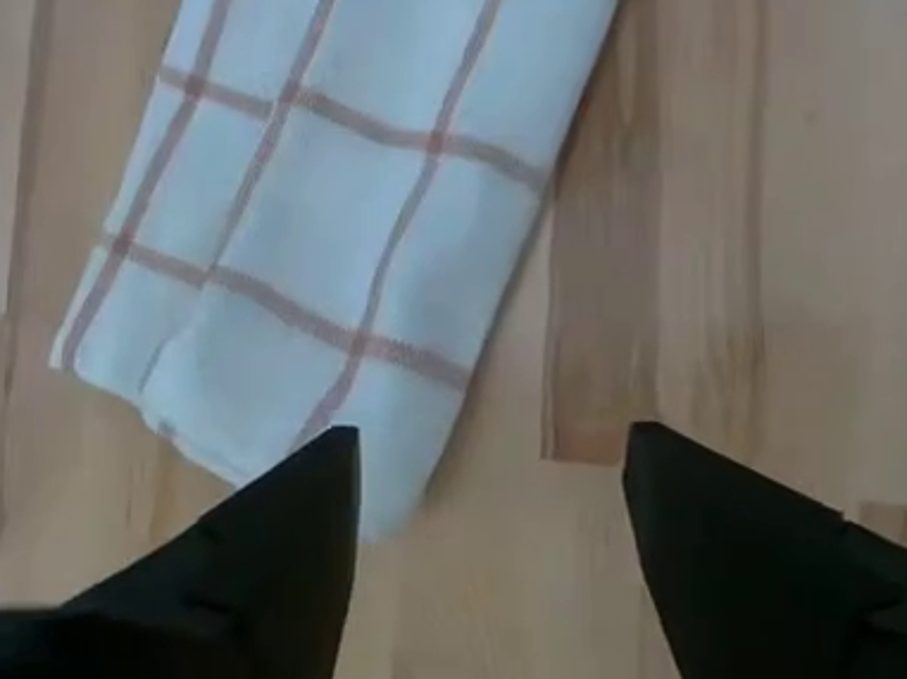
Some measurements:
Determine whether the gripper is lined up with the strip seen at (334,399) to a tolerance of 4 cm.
nope
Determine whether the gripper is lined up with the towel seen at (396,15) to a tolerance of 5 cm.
nope
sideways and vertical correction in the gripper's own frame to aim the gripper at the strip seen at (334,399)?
left by 4.5 cm / down by 5.9 cm
